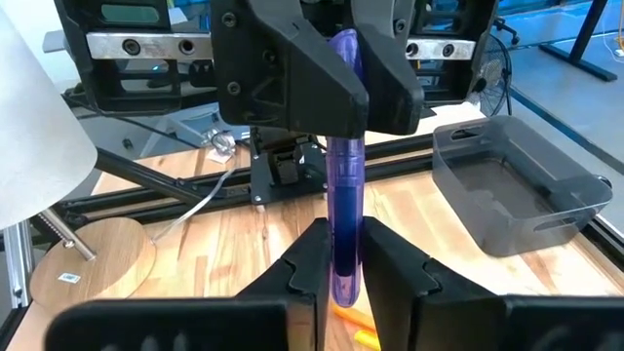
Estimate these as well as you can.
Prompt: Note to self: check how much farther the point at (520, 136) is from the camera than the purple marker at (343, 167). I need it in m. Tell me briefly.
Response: Looks like 0.388 m.

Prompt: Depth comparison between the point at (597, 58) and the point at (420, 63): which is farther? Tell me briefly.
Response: Looks like the point at (597, 58).

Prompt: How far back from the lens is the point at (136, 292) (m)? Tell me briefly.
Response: Roughly 0.407 m.

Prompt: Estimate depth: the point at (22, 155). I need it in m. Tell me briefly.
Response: Close to 0.271 m.

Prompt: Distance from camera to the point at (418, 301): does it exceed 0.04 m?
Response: Yes.

